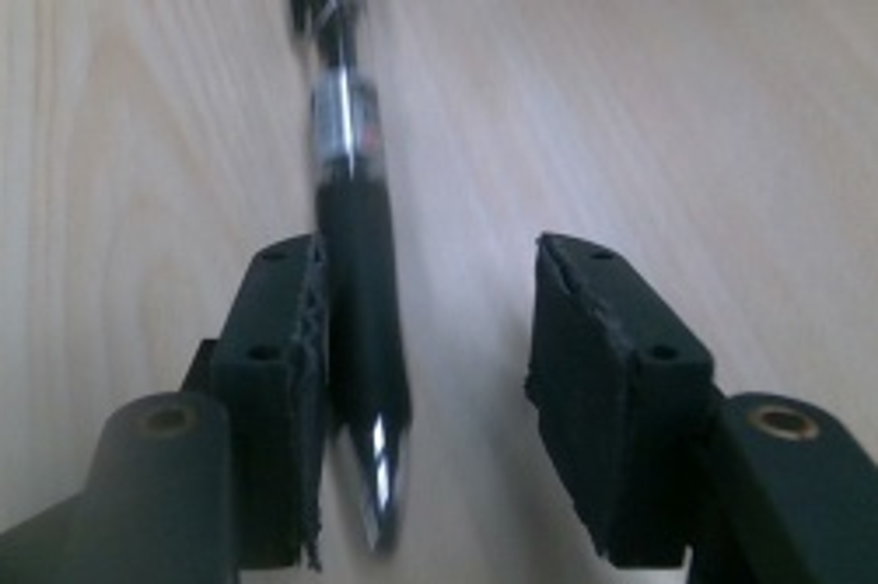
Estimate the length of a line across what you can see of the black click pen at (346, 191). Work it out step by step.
Physical size ≈ 1.2 cm
Opposite edges: (316, 195), (385, 187)
Size in the image = √((385 − 316)² + (195 − 187)²) = 69 px
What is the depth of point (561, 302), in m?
0.084
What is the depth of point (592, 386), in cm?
7.7
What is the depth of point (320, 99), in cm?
13.4
